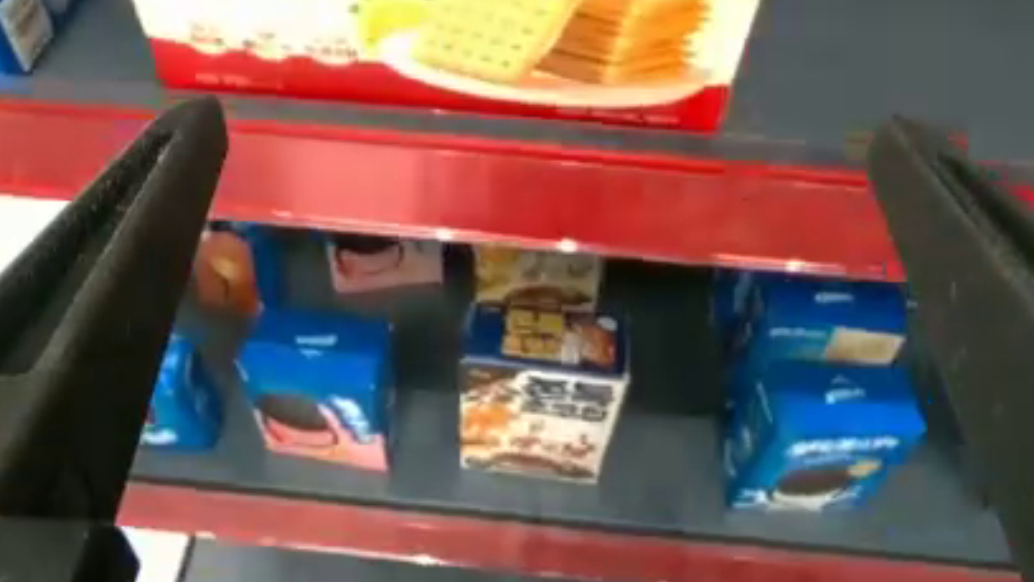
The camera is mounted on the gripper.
### For the blue cookie box at pixel column 184, row 410 to reach the red shelf lip, which depth direction relative to the camera is needed: farther or closer?
Closer

### quick depth q: does the red shelf lip need to go farther from the cam or closer to the cam to get to the blue snack pack?
Farther

### Does the width of the blue snack pack exceed 8 cm? Return a boolean.
True

